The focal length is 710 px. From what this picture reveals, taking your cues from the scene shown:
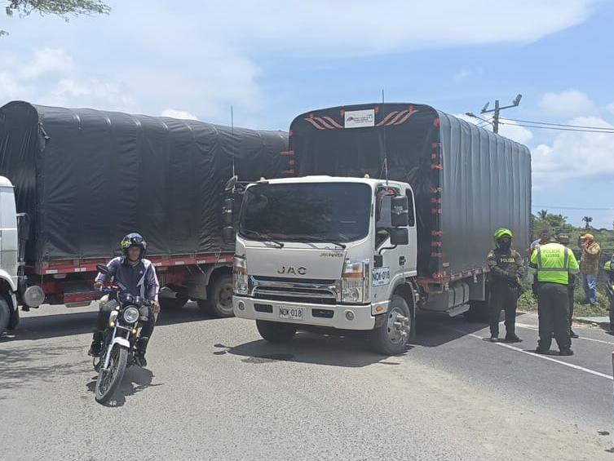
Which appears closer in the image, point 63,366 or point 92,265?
point 63,366

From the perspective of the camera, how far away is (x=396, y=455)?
5360 mm

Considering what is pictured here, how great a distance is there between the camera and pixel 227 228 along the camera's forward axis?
31.3 feet

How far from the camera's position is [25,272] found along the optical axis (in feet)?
34.4

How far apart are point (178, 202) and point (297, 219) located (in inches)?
144

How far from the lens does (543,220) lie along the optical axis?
4062 cm

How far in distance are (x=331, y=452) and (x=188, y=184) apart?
7702 mm

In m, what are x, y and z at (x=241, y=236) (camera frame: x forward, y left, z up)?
(9.50, 0.88, -0.08)

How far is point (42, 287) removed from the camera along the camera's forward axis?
411 inches

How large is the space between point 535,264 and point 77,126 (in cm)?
705

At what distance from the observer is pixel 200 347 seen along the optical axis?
9.83 meters

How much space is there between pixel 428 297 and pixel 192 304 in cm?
623

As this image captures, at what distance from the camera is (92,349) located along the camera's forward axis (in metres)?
7.46

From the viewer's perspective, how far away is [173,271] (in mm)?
12323

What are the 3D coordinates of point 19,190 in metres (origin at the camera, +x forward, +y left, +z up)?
(10.69, 4.43, 0.62)

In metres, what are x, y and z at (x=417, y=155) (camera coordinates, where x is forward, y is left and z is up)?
(10.00, -1.52, 1.04)

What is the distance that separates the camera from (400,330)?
9.58 meters

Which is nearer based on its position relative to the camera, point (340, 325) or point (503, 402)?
point (503, 402)

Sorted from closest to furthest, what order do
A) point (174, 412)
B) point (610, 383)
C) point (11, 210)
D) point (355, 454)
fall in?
point (355, 454) < point (174, 412) < point (610, 383) < point (11, 210)

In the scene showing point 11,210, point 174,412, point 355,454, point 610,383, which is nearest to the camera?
point 355,454

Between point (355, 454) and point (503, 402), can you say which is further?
point (503, 402)

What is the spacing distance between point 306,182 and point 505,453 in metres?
4.69

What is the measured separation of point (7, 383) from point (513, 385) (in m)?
5.50
